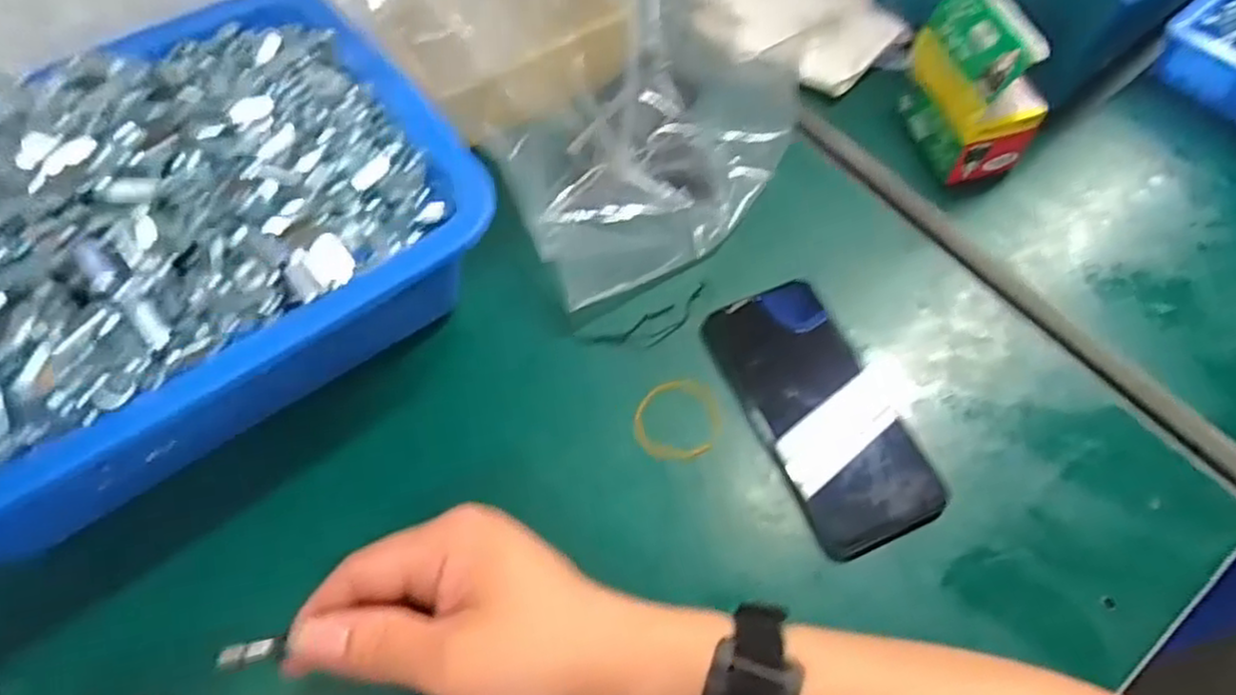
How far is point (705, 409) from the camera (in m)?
0.404
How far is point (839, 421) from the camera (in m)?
0.401
